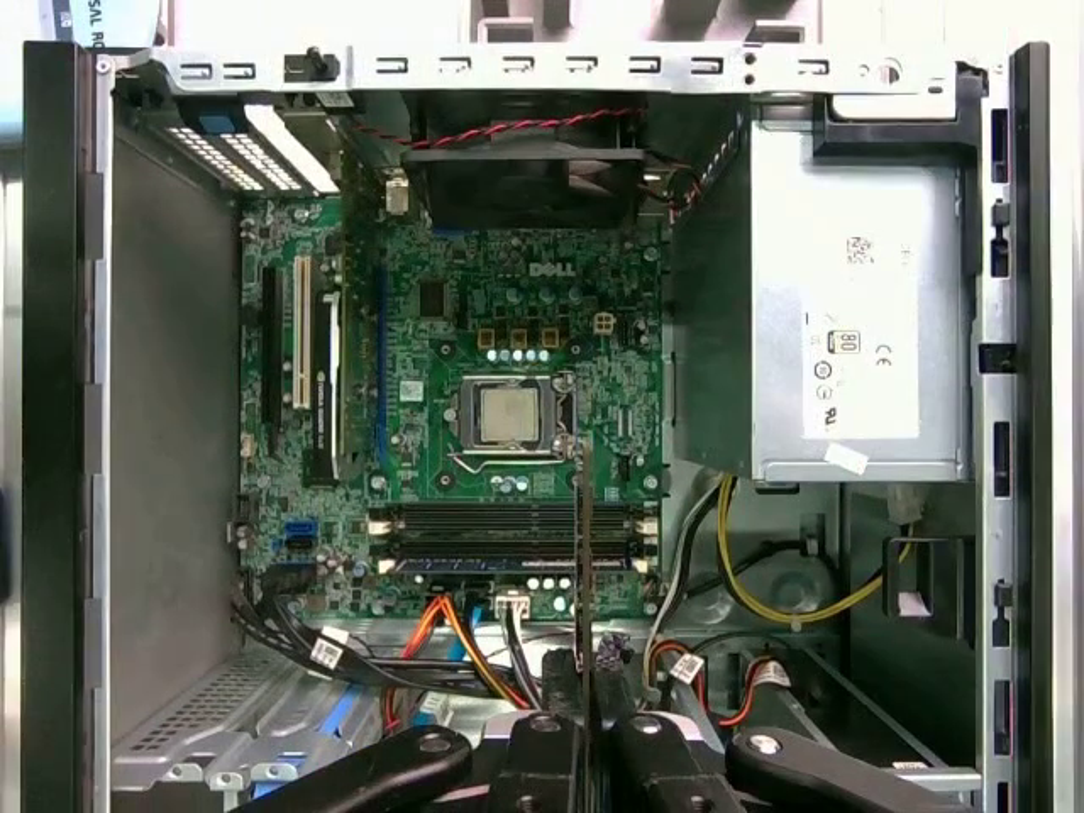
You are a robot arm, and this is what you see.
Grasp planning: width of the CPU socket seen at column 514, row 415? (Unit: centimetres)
4.5 centimetres.
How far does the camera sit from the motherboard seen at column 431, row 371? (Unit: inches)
15.3 inches.
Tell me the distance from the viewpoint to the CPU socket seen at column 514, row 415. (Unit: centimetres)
38.2 centimetres.
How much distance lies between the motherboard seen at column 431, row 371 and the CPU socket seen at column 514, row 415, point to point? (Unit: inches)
2.2 inches.
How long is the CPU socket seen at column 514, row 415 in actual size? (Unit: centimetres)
6.7 centimetres.
